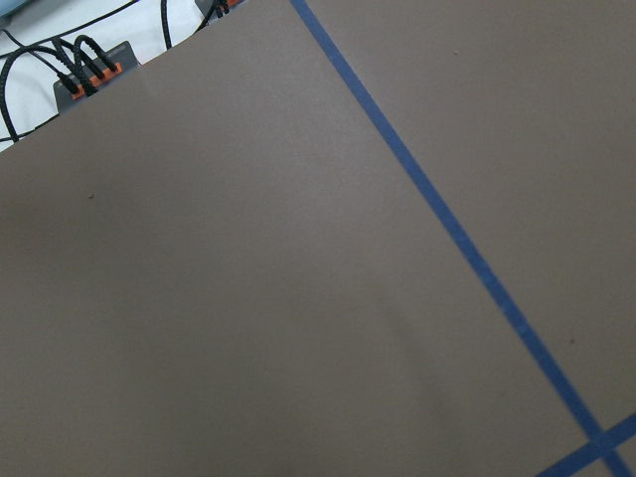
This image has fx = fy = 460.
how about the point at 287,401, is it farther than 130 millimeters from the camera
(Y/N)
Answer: Y.
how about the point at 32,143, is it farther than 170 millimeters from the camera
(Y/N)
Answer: Y.
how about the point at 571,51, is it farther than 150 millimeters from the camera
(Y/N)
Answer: Y.
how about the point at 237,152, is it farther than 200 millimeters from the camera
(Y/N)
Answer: Y.
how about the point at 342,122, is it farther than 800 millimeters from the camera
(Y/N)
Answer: N.
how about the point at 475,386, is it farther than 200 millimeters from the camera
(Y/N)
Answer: Y.
